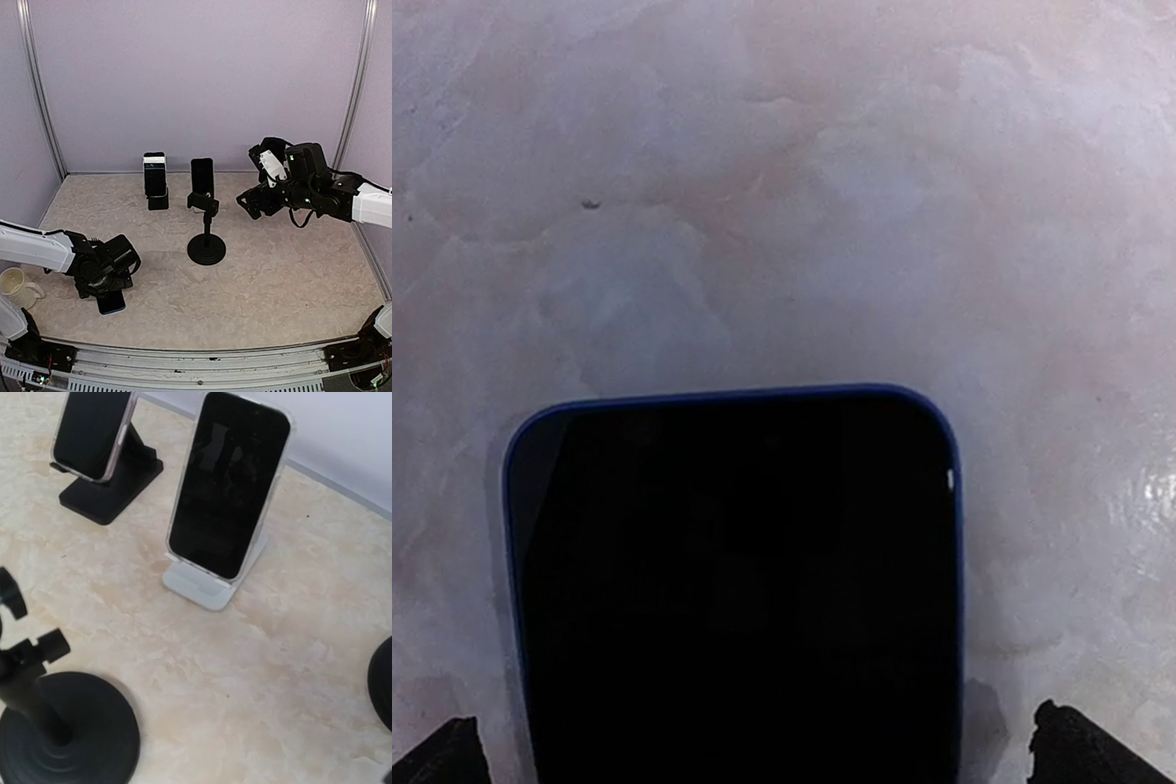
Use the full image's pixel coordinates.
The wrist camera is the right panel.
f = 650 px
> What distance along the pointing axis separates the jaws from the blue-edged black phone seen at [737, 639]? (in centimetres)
1.5
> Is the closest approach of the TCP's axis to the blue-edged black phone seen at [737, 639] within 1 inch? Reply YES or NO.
YES.
